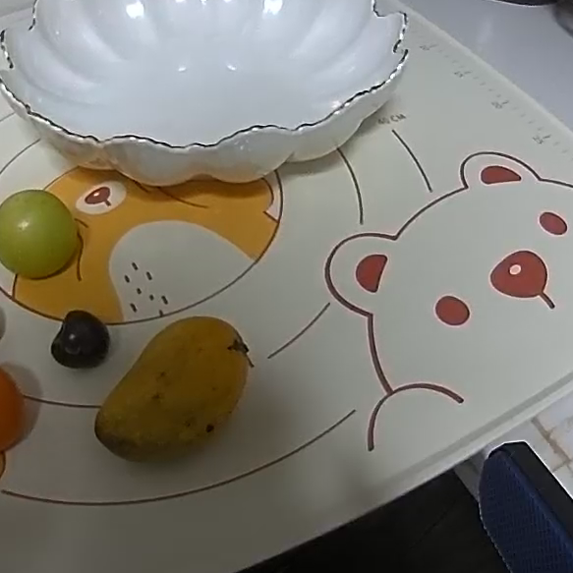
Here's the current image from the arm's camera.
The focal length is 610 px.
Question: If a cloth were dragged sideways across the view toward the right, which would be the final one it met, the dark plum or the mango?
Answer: the mango

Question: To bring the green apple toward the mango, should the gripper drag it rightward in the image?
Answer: yes

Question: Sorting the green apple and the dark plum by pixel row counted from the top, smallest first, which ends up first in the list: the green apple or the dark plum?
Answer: the green apple

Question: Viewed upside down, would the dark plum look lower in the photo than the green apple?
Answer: no

